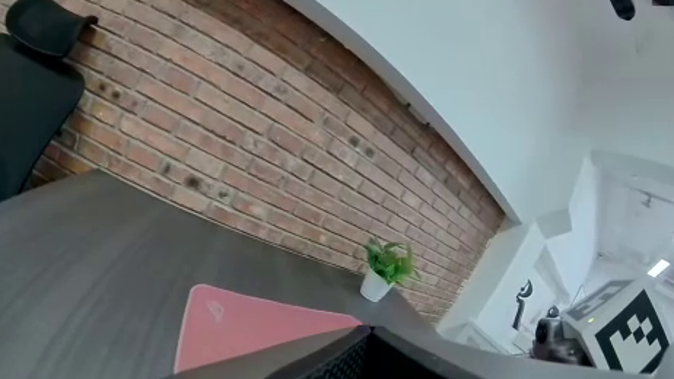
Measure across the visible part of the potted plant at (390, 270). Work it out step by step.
Actual size ≈ 17.0 cm
Endpoints: (366, 269), (416, 273)
Size in pixels = √((416 - 366)² + (273 - 269)²) = 50 px
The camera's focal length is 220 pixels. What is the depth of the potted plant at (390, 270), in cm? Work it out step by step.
Distance from the camera = focal length · actual size / size in pixels = 220 · 17.0 / 50 = 74.8 cm
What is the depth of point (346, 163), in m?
0.747
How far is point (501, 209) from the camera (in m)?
1.292
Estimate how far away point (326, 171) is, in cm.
72.1
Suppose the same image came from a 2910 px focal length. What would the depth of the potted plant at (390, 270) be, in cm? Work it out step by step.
Distance from the camera = focal length · actual size / size in pixels = 2910 · 17.0 / 50 = 989.4 cm
